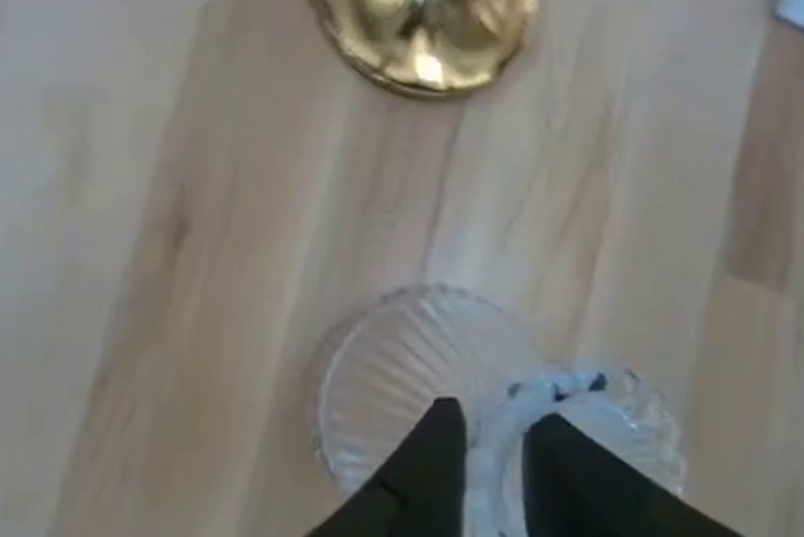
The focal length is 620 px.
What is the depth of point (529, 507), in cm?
8.8
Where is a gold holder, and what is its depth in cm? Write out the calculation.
Pixel: (426, 31)
Endpoints: (329, 36), (526, 36)
Size in the image = 526 - 329 = 197 px
Real size ≈ 5.6 cm
Depth = focal length · real size / size in the image = 620 · 5.6 / 197 = 17.6 cm
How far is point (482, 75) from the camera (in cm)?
17.5
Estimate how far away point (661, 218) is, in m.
0.189
